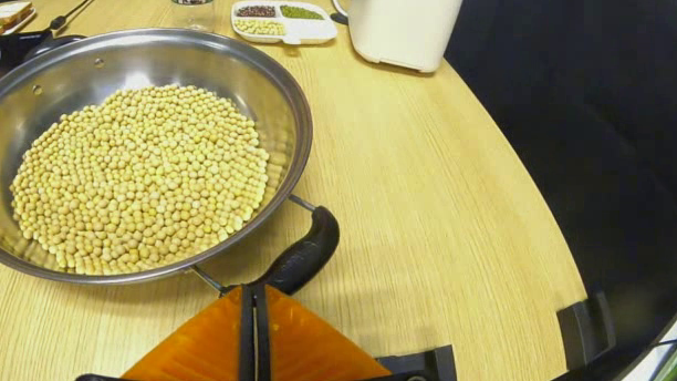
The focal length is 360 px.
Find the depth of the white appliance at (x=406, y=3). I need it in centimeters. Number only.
35.5
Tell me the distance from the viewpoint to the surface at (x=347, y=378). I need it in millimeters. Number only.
87
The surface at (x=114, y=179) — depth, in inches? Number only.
8.3
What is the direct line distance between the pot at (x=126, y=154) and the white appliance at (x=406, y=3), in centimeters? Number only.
34.8
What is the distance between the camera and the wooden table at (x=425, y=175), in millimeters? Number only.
309
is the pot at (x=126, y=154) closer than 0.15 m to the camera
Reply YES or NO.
NO.
